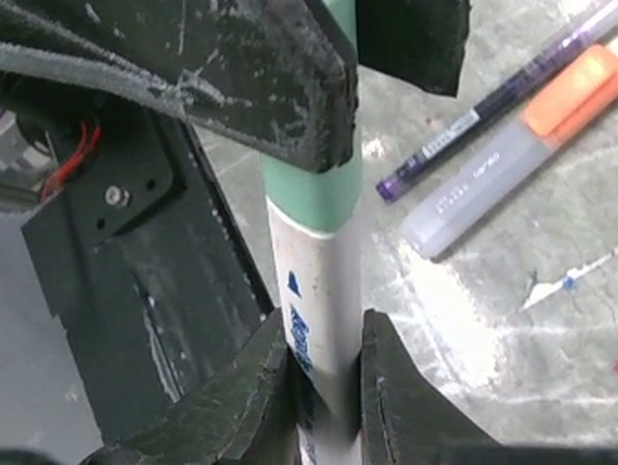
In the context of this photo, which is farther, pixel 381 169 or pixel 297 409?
pixel 381 169

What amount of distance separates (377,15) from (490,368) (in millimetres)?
254

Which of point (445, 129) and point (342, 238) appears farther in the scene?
point (445, 129)

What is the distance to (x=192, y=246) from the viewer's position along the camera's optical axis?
15.37 inches

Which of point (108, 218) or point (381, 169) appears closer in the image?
point (381, 169)

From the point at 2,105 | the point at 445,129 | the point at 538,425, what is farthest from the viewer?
the point at 2,105

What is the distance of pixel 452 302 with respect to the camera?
1.046 feet

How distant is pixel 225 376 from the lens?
10.5cm

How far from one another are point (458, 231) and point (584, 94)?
78 millimetres

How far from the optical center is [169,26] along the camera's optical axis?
2.86 inches

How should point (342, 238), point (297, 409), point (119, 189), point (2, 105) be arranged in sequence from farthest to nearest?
1. point (119, 189)
2. point (2, 105)
3. point (297, 409)
4. point (342, 238)

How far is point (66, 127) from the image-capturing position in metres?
0.425

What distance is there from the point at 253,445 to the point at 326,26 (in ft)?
0.152

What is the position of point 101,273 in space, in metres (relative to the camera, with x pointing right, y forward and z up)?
(-0.117, 0.415, -0.023)

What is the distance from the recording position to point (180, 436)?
0.272 ft

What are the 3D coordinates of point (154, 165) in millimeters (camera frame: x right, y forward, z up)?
(-85, 404, 37)

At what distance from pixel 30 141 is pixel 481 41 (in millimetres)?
288

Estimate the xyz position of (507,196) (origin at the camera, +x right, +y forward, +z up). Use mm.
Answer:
(88, 315, 16)

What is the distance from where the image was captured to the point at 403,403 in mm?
92

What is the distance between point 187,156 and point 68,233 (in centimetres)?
9.1

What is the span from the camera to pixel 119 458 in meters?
0.075

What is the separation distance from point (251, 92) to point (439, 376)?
0.265m

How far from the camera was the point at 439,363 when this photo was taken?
1.041 feet
